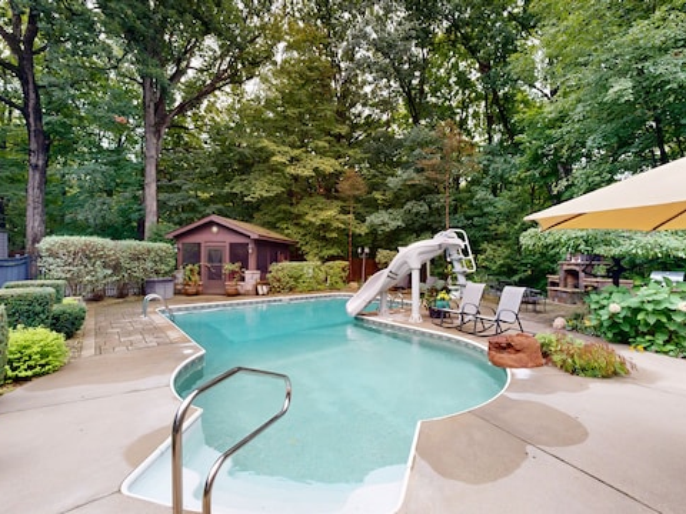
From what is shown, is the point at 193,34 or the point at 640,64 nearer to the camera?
the point at 640,64

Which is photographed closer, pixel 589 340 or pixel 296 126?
pixel 589 340

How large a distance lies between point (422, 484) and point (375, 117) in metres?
18.7

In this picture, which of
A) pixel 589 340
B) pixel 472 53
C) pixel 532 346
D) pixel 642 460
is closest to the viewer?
pixel 642 460

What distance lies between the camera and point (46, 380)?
4.40 m

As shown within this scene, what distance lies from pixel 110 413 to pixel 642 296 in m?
7.54

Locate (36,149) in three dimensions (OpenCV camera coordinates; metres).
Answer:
(-11.80, -4.22, 14.27)

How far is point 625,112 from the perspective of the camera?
6.87 meters

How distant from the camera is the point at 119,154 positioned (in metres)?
18.2

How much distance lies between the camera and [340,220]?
1593 centimetres

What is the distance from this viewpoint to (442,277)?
14.3 metres

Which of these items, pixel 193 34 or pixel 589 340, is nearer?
pixel 589 340

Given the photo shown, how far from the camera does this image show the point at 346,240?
55.1ft

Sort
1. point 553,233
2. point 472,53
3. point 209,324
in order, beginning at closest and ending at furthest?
point 553,233 < point 209,324 < point 472,53

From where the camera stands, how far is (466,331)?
7.10 meters

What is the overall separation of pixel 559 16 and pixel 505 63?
4.95 metres

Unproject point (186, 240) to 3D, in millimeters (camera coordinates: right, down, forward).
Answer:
(-6498, -699, 14891)

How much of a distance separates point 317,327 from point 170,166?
1504cm

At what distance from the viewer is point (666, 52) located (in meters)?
6.25

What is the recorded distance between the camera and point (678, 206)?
1978 millimetres

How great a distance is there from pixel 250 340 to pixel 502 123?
50.5 feet

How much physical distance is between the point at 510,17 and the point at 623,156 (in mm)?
10109

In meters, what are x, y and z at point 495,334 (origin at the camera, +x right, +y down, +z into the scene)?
(3.18, 1.60, 6.49)
